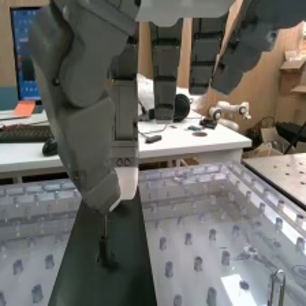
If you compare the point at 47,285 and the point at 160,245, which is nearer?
the point at 47,285

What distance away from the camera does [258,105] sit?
9.029 ft

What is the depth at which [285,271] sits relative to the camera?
144mm

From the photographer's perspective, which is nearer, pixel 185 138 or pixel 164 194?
pixel 164 194

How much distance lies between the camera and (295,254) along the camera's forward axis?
15.7cm

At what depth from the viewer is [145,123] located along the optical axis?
869 mm

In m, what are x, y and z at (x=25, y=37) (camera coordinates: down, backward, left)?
(-0.384, -0.825, 0.577)

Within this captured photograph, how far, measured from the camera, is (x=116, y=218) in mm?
189

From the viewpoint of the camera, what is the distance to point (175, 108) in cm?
86.9

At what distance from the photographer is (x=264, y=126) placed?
2827 mm

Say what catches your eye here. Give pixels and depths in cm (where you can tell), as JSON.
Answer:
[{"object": "bent metal handle", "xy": [275, 283], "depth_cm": 9.0}, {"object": "dark bar", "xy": [110, 283], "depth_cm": 12.9}, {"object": "clear container", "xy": [204, 239]}]

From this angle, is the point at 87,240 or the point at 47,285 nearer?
the point at 47,285

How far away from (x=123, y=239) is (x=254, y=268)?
108mm

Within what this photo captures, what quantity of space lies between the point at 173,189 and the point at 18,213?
0.188m

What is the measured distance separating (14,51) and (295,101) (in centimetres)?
302.3

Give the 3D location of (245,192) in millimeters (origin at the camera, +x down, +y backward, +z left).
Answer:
(39, -242, -117)

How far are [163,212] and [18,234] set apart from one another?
14.9cm

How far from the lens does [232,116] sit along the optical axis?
106.97 inches
